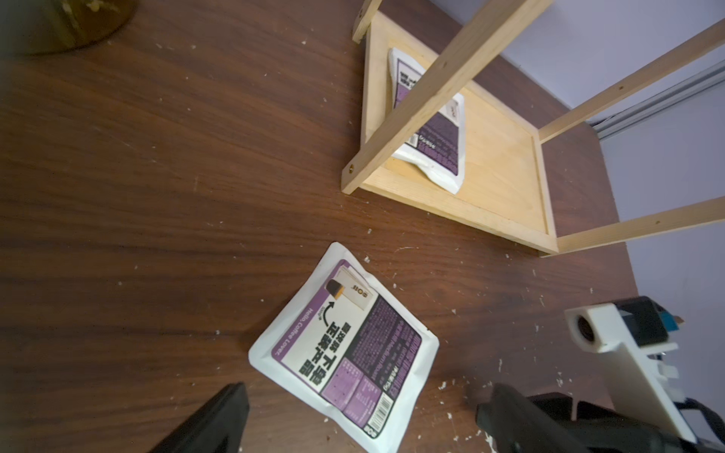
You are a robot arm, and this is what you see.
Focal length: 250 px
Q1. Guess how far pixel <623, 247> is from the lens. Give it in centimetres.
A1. Roughly 53 centimetres

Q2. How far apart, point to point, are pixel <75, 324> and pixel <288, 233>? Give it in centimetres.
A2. Roughly 11 centimetres

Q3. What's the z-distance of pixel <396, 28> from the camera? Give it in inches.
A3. Roughly 10 inches

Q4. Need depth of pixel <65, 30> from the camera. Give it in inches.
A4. Roughly 6 inches

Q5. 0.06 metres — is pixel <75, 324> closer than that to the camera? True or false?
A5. False

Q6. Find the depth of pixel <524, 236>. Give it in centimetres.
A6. Roughly 30 centimetres

